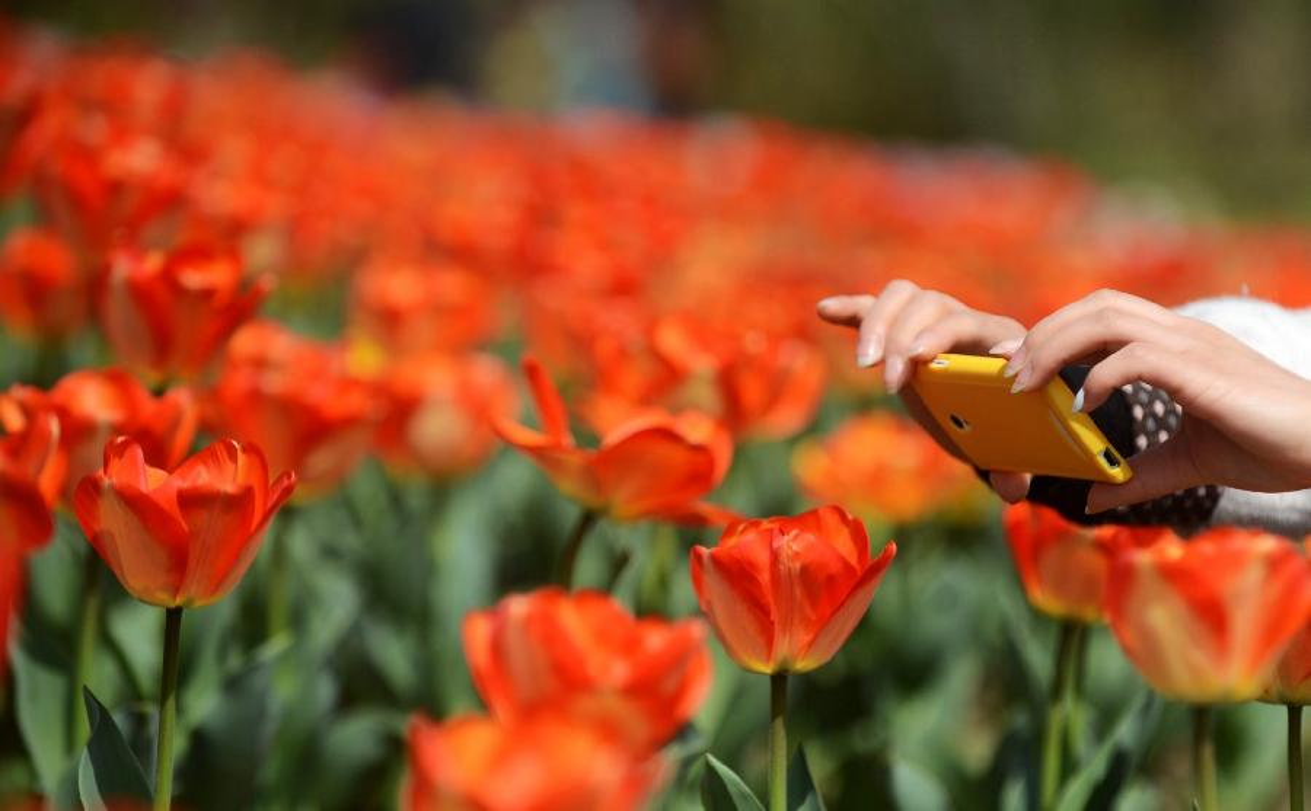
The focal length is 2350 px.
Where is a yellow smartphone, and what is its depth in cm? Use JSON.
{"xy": [1016, 421], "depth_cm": 100.8}
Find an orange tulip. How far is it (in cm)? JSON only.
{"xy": [523, 765], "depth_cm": 77.2}
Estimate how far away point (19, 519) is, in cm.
103.5
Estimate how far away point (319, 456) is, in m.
1.27
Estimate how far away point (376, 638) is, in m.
1.37
